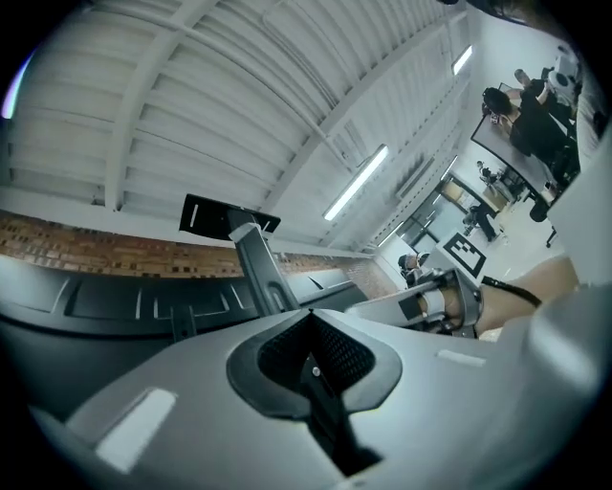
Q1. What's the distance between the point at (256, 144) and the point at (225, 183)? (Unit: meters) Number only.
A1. 0.45

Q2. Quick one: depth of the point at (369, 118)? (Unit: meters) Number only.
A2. 1.31

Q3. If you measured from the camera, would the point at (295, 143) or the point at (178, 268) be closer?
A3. point at (178, 268)

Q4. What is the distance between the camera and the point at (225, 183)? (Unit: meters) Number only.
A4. 1.17

